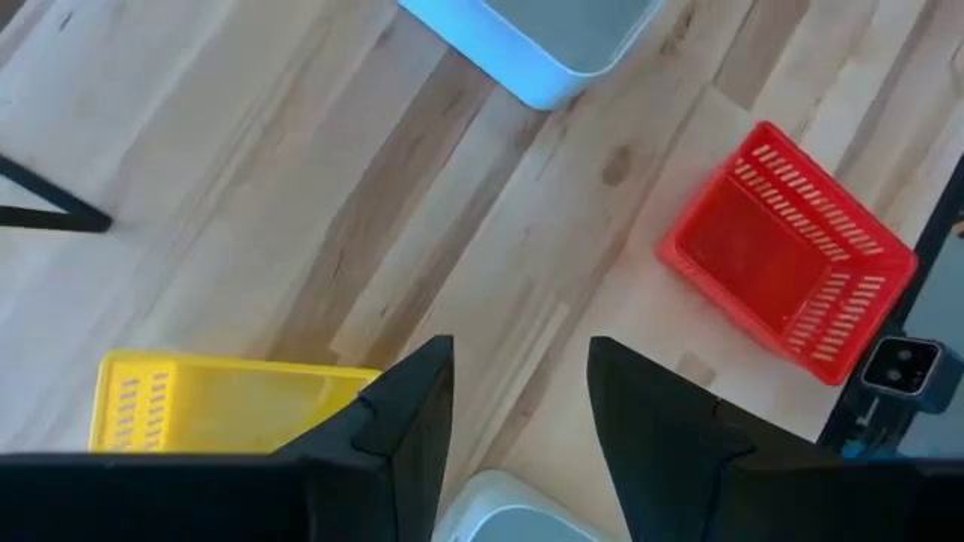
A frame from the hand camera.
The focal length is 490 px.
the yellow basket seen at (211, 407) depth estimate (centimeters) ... 31.9
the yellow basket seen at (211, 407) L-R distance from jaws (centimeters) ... left 19.1
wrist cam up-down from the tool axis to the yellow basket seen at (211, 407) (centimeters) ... down 13.5
